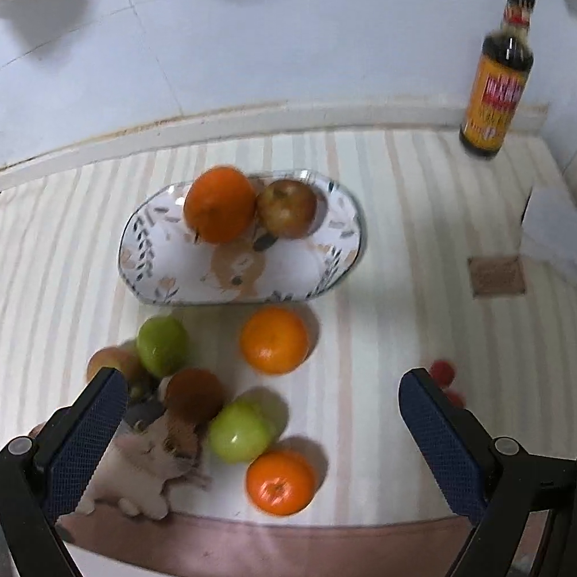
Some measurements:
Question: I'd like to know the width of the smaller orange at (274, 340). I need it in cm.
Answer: 6 cm.

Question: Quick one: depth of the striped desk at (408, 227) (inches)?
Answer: 15 in.

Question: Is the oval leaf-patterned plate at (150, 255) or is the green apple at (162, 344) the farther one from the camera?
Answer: The oval leaf-patterned plate.

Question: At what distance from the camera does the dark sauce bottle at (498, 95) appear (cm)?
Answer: 30 cm.

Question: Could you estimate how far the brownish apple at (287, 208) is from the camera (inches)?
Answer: 14 in.

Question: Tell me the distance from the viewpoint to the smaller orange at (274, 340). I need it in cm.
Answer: 31 cm.

